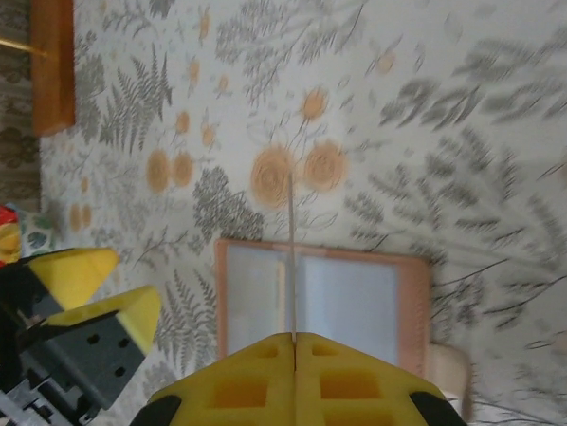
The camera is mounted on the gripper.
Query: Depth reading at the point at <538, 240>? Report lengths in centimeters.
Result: About 14.6 cm from the camera.
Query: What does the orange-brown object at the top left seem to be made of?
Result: It looks like it's made of wood.
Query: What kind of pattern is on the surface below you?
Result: Flowers, ferns and leaves
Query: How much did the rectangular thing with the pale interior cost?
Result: I can't tell its price from this photo.
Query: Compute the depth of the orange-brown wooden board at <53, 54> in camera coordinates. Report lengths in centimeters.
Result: That's 48.0 cm.
